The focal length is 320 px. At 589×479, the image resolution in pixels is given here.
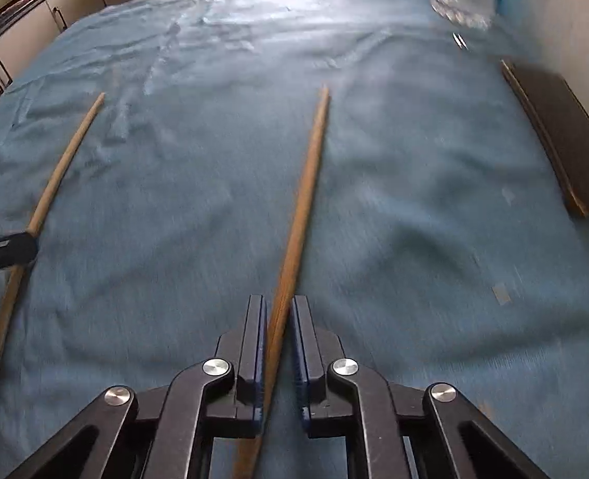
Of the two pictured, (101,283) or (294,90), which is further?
(294,90)

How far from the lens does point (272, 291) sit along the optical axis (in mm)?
136

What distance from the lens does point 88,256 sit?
149 millimetres

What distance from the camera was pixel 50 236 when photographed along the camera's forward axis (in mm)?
157

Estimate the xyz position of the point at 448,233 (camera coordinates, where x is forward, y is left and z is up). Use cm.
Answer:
(14.5, -7.6, 0.2)

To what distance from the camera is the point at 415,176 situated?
162 millimetres

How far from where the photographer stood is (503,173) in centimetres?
16.1

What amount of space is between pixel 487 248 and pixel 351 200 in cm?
7.5

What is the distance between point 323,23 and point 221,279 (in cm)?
26.1

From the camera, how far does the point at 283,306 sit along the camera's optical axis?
13.1 centimetres

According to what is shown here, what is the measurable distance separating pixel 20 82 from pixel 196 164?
391mm

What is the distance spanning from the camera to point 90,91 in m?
0.234

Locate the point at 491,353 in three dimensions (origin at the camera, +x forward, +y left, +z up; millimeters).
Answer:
(115, -87, -51)

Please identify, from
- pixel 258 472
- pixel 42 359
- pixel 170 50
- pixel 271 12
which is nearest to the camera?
pixel 258 472

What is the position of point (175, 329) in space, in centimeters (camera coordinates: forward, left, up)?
(12.9, 5.1, -4.0)

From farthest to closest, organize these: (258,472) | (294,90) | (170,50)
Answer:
(170,50)
(294,90)
(258,472)

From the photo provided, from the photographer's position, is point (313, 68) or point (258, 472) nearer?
point (258, 472)

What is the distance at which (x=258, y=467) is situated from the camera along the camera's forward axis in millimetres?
100

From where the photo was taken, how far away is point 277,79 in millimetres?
210

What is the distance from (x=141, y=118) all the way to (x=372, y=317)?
0.662 ft

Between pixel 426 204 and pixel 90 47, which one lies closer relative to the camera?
pixel 426 204

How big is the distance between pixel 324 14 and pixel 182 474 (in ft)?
1.174

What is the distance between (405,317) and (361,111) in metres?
0.129
